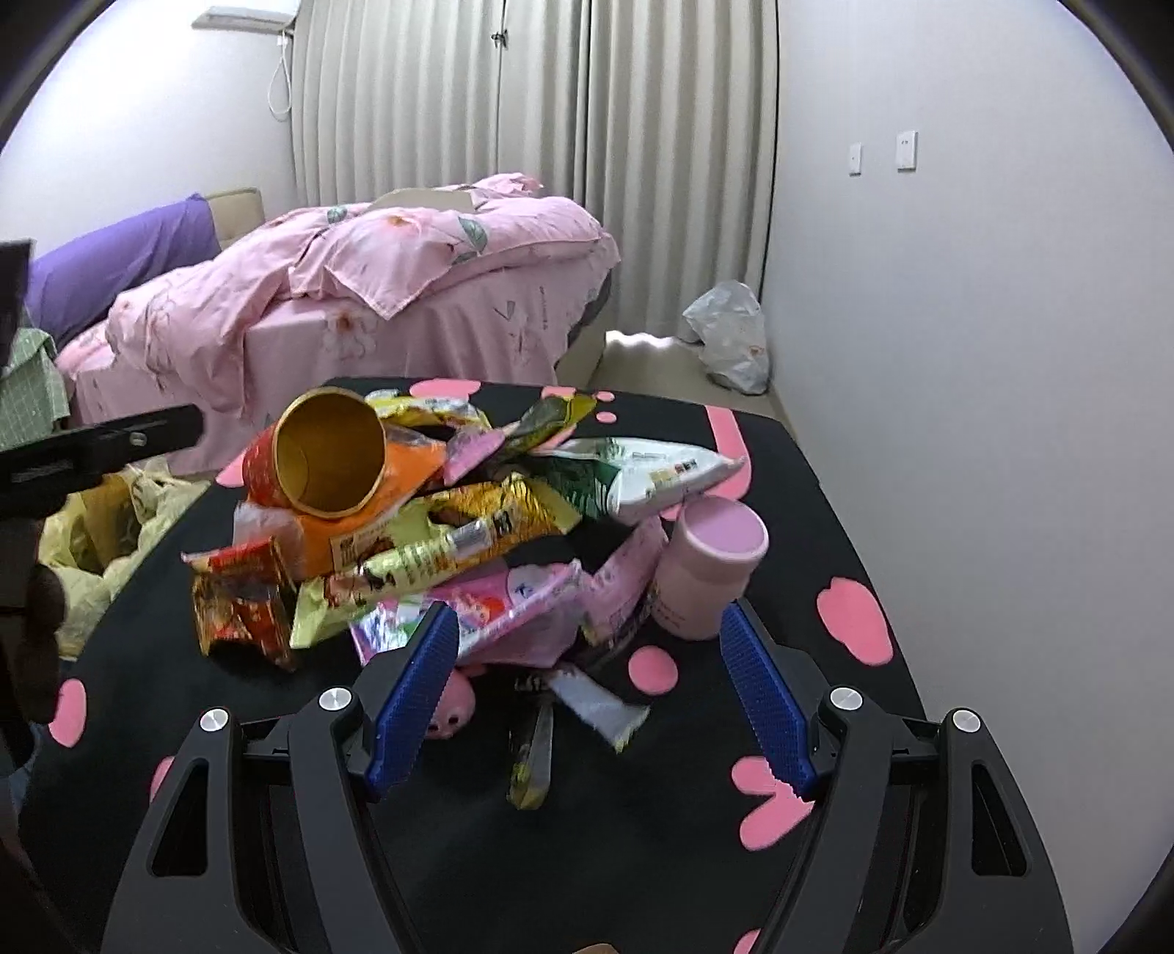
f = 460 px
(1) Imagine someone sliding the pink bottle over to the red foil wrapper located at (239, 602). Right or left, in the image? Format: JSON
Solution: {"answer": "left"}
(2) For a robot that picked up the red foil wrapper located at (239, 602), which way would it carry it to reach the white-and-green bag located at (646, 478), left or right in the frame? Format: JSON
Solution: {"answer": "right"}
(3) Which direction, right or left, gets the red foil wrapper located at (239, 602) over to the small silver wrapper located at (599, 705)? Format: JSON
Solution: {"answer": "right"}
